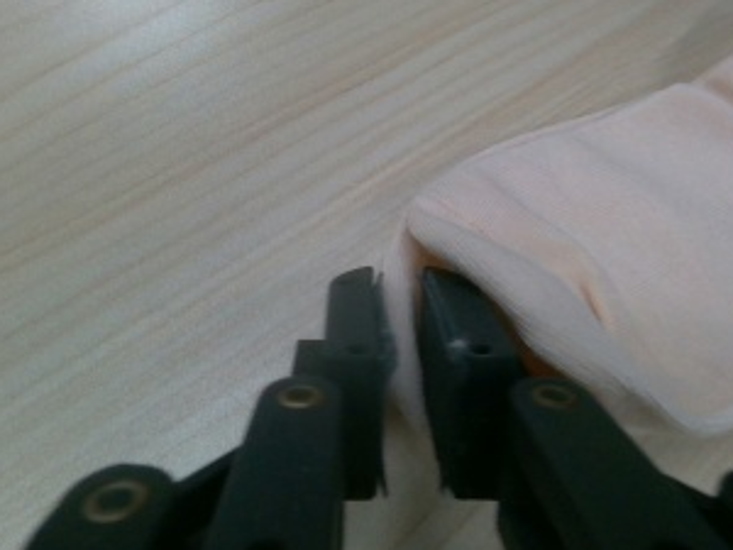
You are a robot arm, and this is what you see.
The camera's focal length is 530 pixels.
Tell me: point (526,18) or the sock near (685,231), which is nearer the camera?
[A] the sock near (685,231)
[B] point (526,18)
A
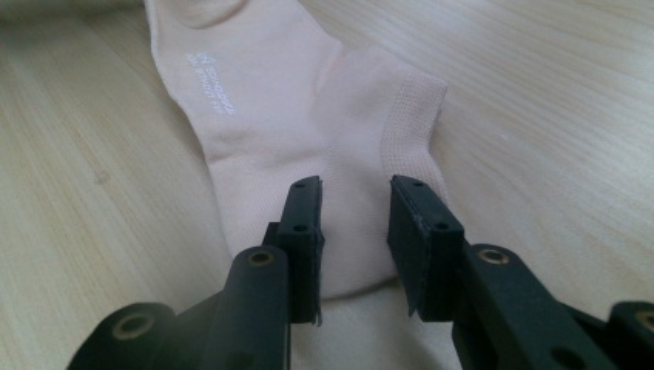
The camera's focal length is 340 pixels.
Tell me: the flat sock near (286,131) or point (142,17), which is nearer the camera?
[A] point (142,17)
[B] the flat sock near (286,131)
B
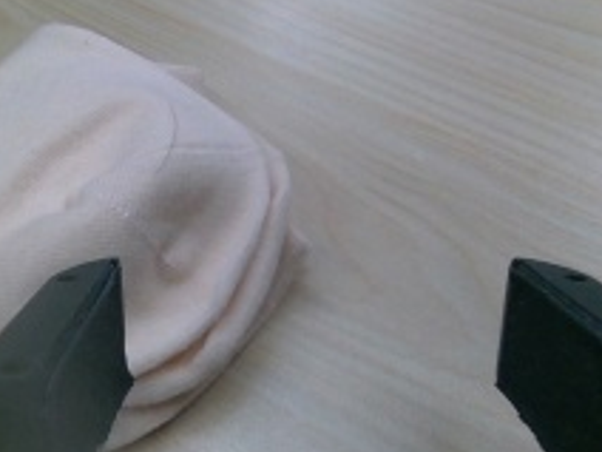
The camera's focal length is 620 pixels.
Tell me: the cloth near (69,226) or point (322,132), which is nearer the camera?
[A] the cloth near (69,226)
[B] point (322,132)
A
